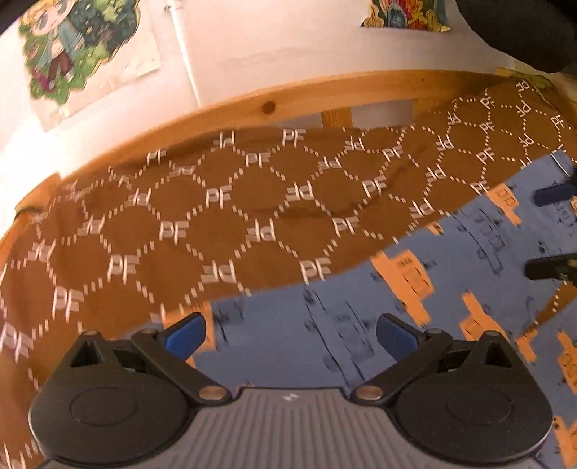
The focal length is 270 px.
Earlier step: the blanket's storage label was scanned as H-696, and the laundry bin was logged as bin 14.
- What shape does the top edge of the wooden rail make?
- A long, gentle curve.
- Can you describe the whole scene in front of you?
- A brown cloth with a white pattern is draped in front of a wooden rail, with a dark blue cloth with orange and dark markings lying over part of it. Behind them is a white wall with colourful pictures on it. Dark gripper parts show along the bottom edge and at the right.
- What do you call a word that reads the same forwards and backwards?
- A word that reads the same in both directions is called a palindrome.
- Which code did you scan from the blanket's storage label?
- The blanket's storage label was scanned as H-696.
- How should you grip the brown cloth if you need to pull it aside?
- Pinch a fold and pull gently.
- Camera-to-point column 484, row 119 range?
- 329 mm
